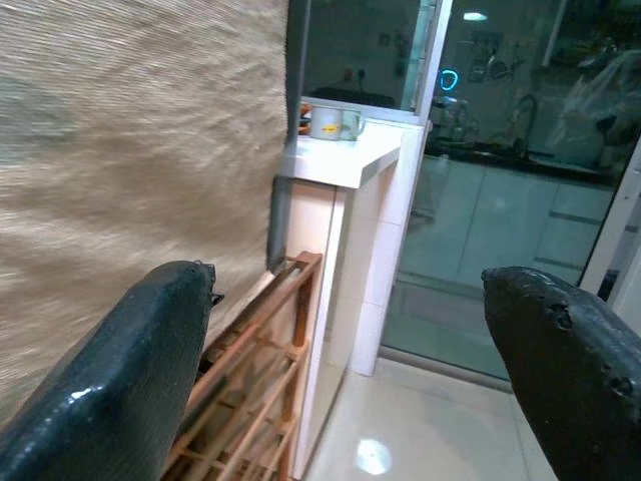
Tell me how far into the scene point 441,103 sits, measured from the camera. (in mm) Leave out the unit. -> 1139
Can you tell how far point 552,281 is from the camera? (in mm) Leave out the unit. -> 81
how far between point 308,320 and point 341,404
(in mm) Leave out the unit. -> 519
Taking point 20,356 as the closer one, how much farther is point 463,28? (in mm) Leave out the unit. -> 861
